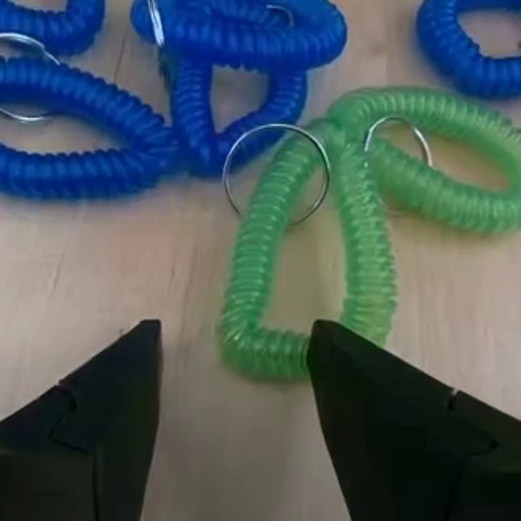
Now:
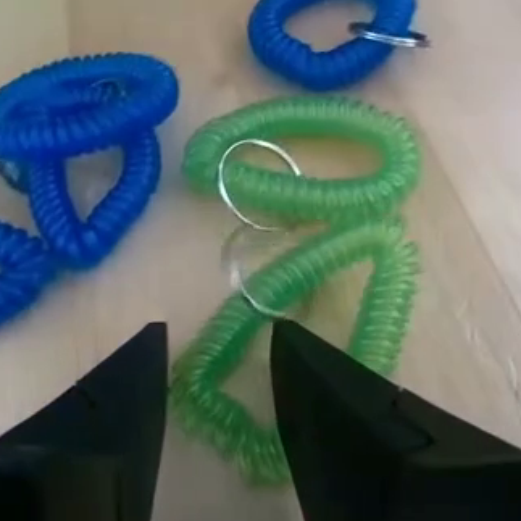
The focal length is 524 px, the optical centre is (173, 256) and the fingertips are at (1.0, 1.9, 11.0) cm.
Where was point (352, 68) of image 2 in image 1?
[512, 83]
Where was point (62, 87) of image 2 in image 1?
out of view
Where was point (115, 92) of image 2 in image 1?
[283, 21]
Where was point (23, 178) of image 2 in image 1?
[170, 70]
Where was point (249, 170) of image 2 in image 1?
[390, 147]
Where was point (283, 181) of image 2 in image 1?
[419, 170]
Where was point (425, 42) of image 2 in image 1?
out of view
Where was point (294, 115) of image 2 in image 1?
[445, 110]
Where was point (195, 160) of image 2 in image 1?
[339, 116]
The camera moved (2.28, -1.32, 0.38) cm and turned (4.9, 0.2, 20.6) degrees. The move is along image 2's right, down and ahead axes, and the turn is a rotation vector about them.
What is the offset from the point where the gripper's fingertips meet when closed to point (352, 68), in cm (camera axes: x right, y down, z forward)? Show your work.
Match in image 1: (512, 83)
Lens distortion: small
Corrected for the turn = (512, 83) rotated by (-4.9, -0.2, -20.6) degrees = (427, 28)
Shift in x = 427 - 352 = 75 px
Pixels from centre = 427 - 173 = 254 px
Depth = (focal length × move right - pixels from centre × move ahead) / shift = (524 × 2.28 - 254 × 0.38) / 75 = (1194.72 - 96.52) / 75 = 1098.2 / 75 = 14.6 cm
Right of the camera = (x - centre x) × depth / focal length = (352 - 173) × 14.6 / 524 = 5.0 cm
Down from the camera = (y - centre y) × depth / focal length = (68 - 256) × 14.6 / 524 = -5.2 cm
From the fingertips = (right, down, depth) - fingertips = (5.0, -5.2, 14.6) - (1.0, 1.9, 11.0) = (4.0, -7.1, 3.6) cm
Between the fingers? no
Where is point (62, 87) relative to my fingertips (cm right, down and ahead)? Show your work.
Match in image 1: out of view, so can't triangulate
Depth by eye ≈ 14.9 cm
Right of the camera = (x - centre x) × depth / focal length = (62 - 173) × 14.9 / 524 = -3.2 cm
Down from the camera = (y - centre y) × depth / focal length = (87 - 256) × 14.9 / 524 = -4.8 cm
From the fingertips = (right, down, depth) - fingertips = (-3.2, -4.8, 14.9) - (1.0, 1.9, 11.0) = (-4.2, -6.7, 3.9) cm
Between the fingers? no
